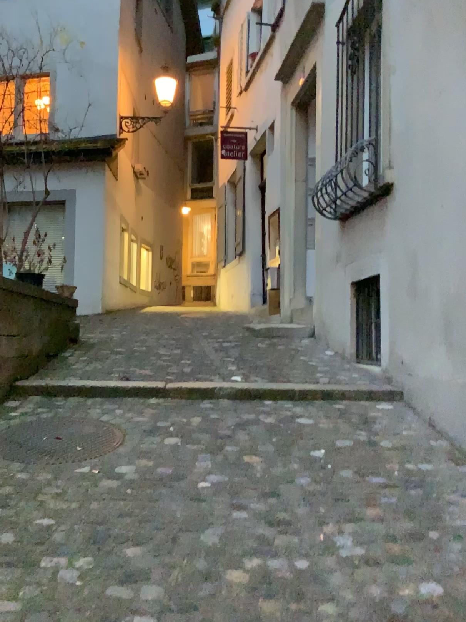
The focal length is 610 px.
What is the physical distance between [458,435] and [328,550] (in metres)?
1.29

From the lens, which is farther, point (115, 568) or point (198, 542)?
point (198, 542)

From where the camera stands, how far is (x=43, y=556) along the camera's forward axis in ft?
7.32

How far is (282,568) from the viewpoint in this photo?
2293mm

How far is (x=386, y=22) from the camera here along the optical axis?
4.63 meters

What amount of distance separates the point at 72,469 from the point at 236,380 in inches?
74.4

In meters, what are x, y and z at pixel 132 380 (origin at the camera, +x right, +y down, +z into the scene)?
(-0.74, 0.52, 4.53)

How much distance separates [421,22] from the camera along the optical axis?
402cm

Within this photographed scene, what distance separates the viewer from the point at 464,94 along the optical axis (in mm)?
3357

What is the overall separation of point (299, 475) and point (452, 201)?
1.75 meters

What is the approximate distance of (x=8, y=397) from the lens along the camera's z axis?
4.04 metres

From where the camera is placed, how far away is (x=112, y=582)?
2.11m

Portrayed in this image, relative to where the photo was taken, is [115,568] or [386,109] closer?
[115,568]

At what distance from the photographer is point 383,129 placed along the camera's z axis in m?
4.78

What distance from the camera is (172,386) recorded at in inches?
177

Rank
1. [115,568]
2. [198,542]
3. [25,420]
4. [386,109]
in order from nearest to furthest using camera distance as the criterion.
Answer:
1. [115,568]
2. [198,542]
3. [25,420]
4. [386,109]

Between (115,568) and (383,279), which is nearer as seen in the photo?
(115,568)

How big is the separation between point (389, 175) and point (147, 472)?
298 centimetres

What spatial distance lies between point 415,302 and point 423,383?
0.56m

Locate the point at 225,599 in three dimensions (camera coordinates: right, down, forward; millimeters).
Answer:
(-28, 974, 2078)

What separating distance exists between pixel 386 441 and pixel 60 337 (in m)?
2.71

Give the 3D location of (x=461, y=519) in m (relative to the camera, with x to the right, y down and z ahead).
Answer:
(1.00, 0.91, 2.71)

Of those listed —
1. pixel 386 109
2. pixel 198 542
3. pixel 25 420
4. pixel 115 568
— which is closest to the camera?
pixel 115 568
